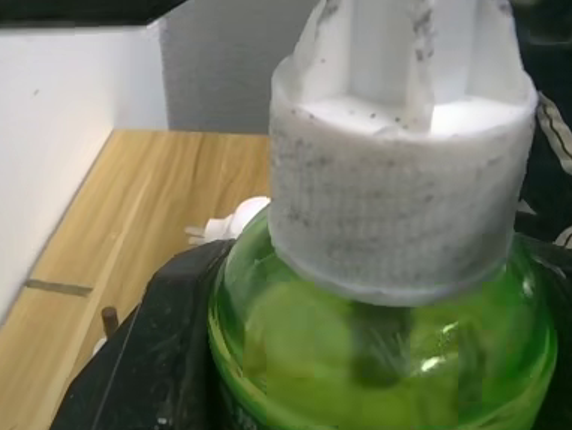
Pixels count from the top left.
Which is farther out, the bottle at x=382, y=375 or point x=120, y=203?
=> Point x=120, y=203.
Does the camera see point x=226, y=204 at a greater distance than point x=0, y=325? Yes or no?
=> Yes.
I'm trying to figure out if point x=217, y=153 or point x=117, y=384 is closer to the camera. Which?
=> Point x=117, y=384.
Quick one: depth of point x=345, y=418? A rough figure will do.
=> ~0.06 metres.
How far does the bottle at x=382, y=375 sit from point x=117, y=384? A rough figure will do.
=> ~0.03 metres.
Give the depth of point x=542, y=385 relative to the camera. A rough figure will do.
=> ~0.06 metres.
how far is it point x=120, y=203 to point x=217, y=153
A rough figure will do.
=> ~0.11 metres.
